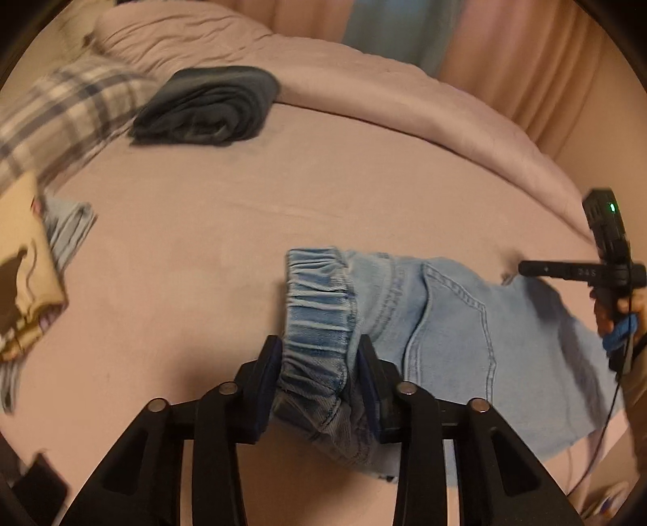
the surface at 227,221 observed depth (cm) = 19
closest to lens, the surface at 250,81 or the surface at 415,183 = surface at 250,81
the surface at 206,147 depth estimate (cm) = 24
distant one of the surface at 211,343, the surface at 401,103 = surface at 401,103
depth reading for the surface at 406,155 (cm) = 34
